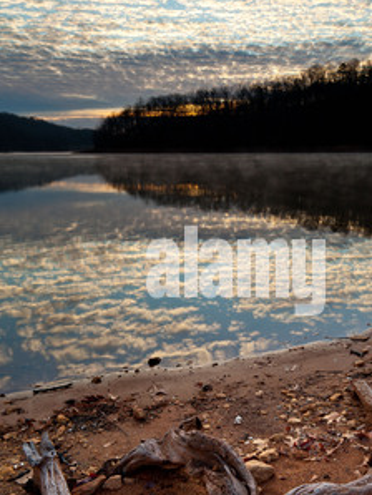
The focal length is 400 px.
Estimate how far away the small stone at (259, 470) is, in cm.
354.8
